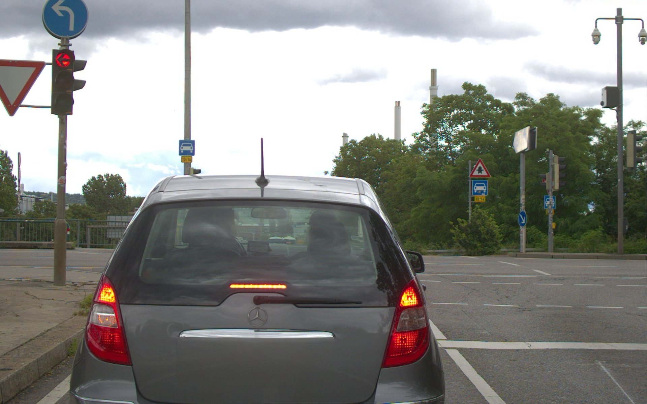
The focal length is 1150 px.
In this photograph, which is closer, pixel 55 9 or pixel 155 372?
pixel 155 372

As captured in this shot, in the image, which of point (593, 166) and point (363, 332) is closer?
point (363, 332)

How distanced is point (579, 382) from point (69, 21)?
8986 mm

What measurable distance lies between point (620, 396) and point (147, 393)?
480 cm

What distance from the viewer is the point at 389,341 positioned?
5.10 metres

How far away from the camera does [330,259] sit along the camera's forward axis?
612 cm

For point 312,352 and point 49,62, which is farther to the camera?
point 49,62

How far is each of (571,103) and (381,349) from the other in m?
58.1

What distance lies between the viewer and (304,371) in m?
5.07

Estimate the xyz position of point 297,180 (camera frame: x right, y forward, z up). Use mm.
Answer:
(-130, 6111, 92)

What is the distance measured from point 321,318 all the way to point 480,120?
224 ft

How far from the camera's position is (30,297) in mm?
13753

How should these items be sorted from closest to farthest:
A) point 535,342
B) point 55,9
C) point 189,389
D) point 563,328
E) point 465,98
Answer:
1. point 189,389
2. point 535,342
3. point 563,328
4. point 55,9
5. point 465,98

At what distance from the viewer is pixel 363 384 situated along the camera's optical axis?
16.7 ft

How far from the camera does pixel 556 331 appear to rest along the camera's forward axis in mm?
12702

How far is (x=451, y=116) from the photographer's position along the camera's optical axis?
72.6 meters

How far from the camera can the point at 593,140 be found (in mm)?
57044

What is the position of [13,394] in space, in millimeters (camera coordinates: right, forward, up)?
(-2045, 7673, -1299)

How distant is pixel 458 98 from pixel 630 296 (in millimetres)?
57381

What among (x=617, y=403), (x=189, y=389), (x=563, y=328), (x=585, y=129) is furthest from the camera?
(x=585, y=129)

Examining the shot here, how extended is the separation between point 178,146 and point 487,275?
24.1 m

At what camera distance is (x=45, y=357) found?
29.6ft

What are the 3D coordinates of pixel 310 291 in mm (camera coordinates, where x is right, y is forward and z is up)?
(-53, 5415, -435)
